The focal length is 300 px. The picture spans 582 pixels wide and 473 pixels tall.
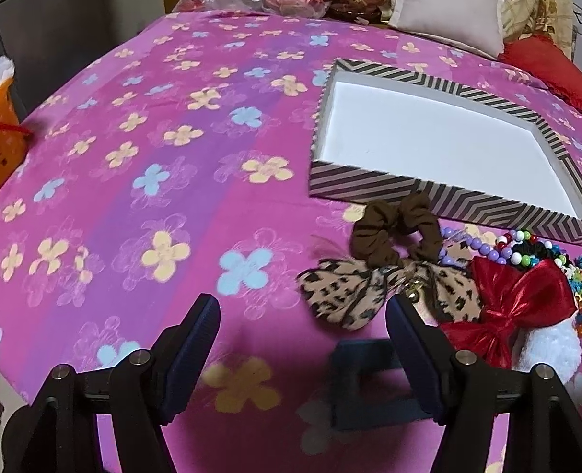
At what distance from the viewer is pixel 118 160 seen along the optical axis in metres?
0.269

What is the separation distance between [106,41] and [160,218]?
4.413ft

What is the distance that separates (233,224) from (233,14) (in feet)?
2.357

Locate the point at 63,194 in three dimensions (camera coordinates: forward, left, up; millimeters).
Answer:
(242, 243, 40)

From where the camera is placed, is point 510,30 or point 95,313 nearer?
point 95,313

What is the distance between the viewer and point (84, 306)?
6.96 inches

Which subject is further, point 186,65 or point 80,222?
point 186,65

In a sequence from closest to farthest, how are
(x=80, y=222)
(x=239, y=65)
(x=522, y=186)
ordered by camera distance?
1. (x=80, y=222)
2. (x=522, y=186)
3. (x=239, y=65)

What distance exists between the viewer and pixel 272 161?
26.3 centimetres

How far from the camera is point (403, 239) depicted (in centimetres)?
21.3

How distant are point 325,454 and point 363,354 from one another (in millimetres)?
64

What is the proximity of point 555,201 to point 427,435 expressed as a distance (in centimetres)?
29.9

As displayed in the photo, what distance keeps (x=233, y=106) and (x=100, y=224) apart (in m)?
0.201

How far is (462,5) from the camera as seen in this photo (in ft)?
1.996

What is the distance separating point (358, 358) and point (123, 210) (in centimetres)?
21.9

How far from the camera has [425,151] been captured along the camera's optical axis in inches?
10.78

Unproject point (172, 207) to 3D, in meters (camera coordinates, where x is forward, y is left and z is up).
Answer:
(0.230, 0.099, 0.023)

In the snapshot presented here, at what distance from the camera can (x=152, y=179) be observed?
25.1 centimetres

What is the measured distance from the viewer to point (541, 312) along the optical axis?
128mm

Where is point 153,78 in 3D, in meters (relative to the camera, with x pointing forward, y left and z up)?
(0.391, 0.227, 0.251)

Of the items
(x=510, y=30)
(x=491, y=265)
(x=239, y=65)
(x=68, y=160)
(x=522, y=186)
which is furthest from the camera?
(x=510, y=30)

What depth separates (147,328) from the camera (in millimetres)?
172
